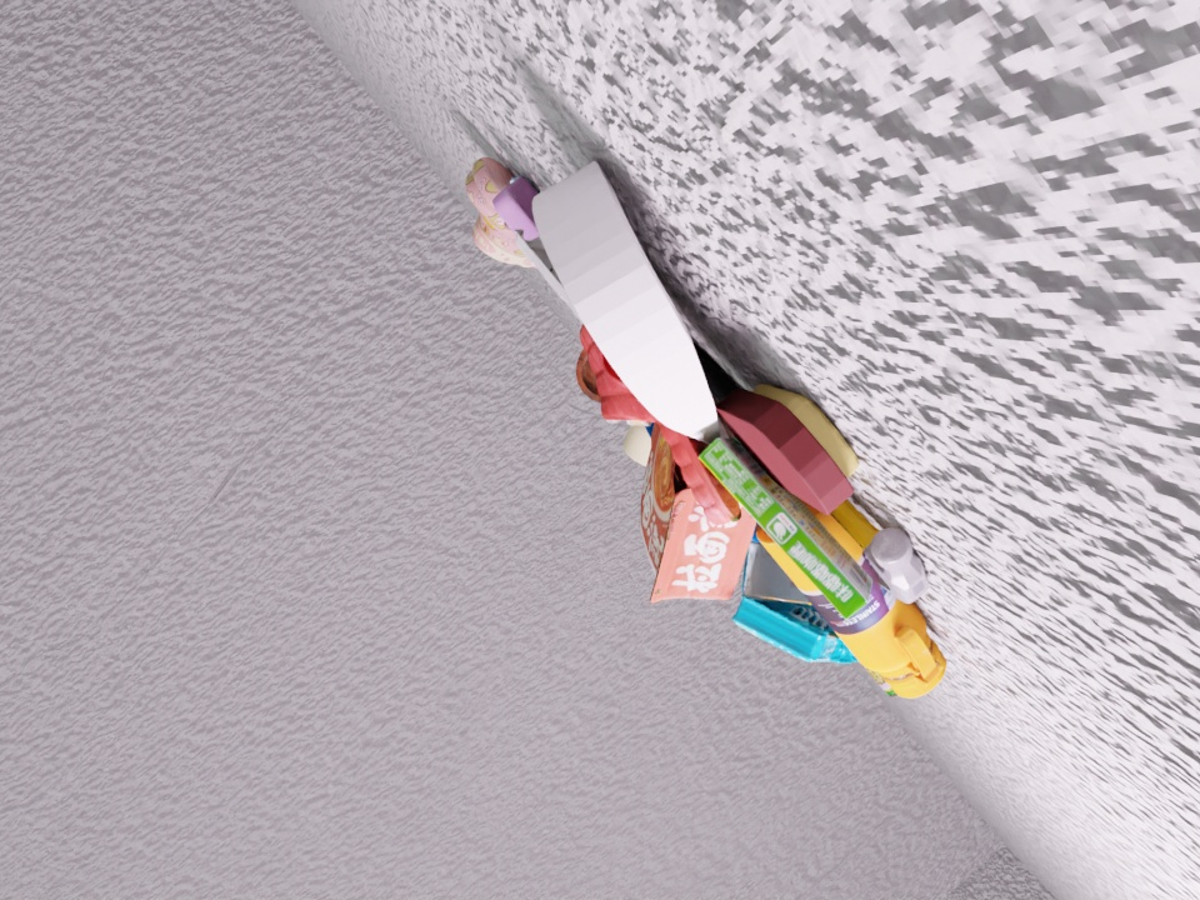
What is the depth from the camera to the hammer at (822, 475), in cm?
96.4
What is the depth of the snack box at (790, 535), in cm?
92.2
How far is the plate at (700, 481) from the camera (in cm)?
137.8
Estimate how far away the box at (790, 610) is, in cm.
117.9
